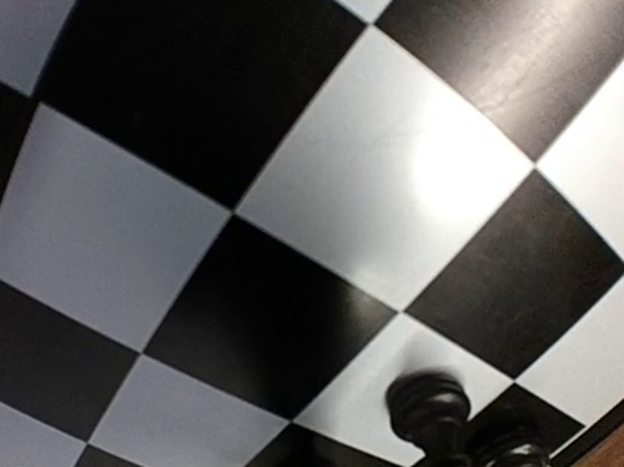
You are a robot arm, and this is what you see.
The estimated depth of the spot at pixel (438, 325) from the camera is 8 cm.
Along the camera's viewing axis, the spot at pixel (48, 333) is 8 cm out.
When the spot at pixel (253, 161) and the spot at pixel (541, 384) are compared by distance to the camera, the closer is the spot at pixel (253, 161).
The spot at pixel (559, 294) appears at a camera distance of 8 cm.
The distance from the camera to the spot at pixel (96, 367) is 8 cm.
